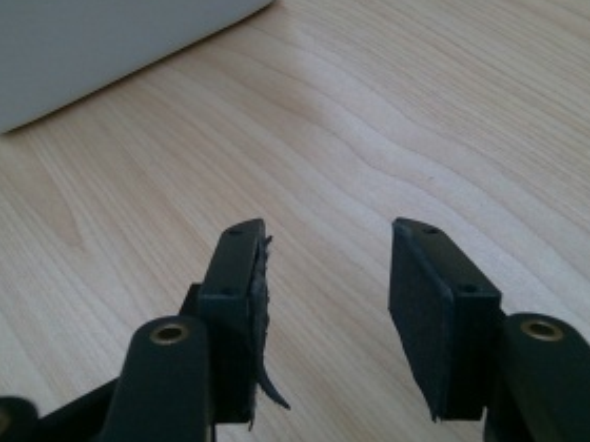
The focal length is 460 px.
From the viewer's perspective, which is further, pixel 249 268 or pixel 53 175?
pixel 53 175

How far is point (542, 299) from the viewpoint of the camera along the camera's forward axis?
6.25 inches

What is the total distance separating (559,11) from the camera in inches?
8.03

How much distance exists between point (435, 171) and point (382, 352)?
7.3 cm

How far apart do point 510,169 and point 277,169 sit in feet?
0.301

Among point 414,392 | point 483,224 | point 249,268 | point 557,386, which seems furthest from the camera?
point 483,224

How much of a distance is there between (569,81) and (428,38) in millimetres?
61

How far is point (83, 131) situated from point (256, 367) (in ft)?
0.560

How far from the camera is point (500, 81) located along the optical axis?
194 millimetres

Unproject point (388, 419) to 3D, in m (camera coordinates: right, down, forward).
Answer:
(0.031, 0.065, 0.149)

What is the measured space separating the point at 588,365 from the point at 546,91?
16.1 cm

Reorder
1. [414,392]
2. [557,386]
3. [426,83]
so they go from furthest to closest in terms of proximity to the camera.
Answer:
[426,83]
[414,392]
[557,386]

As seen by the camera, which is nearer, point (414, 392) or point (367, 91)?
point (414, 392)

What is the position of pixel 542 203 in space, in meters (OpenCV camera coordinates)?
(0.093, -0.007, 0.172)

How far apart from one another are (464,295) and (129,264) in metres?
0.142

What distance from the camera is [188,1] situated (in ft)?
0.627

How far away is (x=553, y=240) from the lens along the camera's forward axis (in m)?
0.166

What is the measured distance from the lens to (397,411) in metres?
0.149

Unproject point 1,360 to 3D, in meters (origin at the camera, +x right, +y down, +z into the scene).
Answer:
(-0.110, 0.052, 0.169)

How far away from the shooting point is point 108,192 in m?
0.192

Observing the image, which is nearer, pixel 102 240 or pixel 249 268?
pixel 249 268

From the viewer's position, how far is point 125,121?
206mm

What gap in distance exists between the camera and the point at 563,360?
62 millimetres
